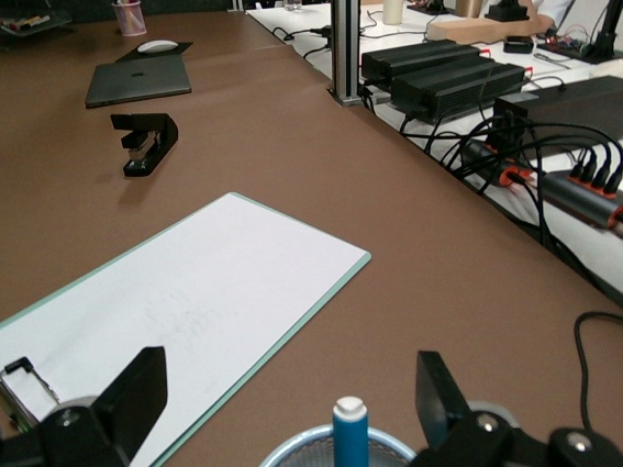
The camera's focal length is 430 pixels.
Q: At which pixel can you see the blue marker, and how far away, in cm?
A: <351, 436>, 19.2 cm
